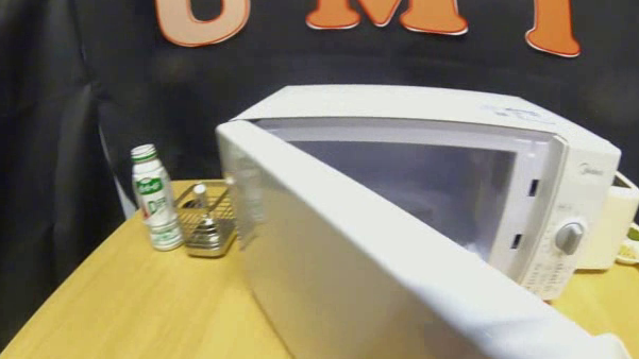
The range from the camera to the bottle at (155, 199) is 51 cm.
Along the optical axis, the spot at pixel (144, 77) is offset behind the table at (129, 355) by 53 cm.
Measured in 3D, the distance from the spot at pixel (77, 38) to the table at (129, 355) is 100 cm.
